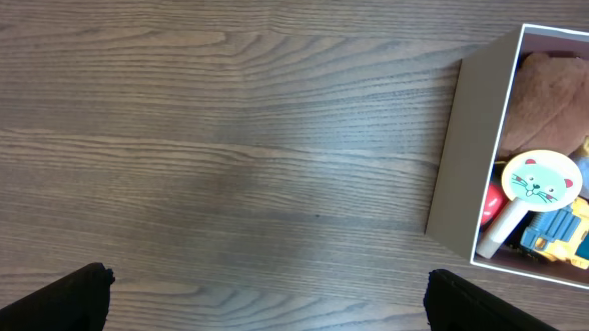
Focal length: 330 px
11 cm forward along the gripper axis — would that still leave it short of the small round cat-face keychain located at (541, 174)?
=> Yep.
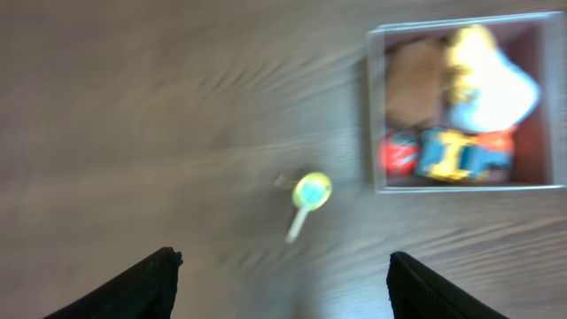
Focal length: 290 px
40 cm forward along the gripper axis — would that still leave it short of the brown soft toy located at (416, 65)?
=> Nope.
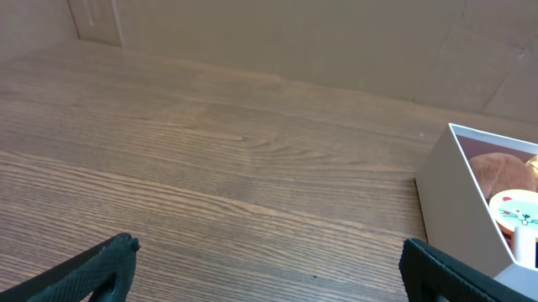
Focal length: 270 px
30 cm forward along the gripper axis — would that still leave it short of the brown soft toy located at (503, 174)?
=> Nope.
